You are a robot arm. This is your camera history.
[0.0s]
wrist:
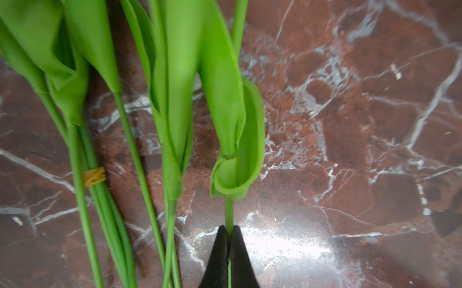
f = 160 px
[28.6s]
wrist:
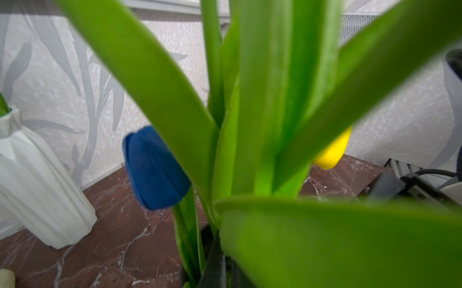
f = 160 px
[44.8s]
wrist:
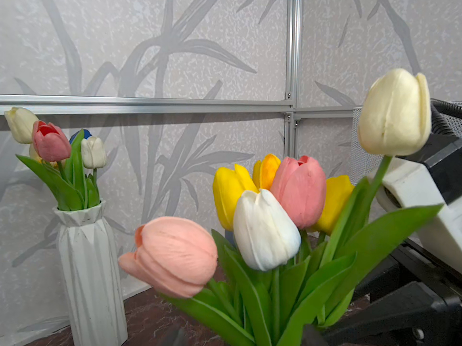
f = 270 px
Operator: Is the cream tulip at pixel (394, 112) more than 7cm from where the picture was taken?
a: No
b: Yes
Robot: b
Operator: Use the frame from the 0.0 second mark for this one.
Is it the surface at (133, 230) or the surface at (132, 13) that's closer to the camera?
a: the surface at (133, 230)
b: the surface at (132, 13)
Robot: b
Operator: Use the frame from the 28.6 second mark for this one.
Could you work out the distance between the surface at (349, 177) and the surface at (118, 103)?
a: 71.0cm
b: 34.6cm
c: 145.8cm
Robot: a
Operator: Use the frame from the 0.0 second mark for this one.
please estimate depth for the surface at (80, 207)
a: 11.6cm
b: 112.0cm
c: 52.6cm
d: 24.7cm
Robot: a
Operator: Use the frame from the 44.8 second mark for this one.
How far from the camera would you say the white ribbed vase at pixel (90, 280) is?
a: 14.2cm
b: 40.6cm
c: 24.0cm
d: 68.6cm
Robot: b
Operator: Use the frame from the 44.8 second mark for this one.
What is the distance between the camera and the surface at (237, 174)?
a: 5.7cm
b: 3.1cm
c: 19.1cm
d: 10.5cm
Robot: c
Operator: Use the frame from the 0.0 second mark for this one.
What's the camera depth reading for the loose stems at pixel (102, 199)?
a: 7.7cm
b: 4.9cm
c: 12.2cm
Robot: c
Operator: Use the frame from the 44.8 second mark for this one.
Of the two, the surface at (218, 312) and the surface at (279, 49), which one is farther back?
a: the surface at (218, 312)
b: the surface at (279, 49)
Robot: b
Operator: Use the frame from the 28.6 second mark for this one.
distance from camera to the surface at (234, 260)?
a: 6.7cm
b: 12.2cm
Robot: a
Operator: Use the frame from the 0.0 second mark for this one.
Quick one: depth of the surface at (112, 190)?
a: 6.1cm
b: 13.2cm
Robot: b
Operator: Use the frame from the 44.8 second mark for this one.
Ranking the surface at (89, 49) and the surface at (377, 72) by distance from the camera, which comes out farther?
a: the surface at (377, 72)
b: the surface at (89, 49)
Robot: a
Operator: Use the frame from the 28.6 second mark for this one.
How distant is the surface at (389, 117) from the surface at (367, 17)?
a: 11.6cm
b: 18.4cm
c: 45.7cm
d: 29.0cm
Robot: d
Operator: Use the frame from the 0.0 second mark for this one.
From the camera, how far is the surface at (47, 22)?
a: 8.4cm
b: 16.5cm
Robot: a
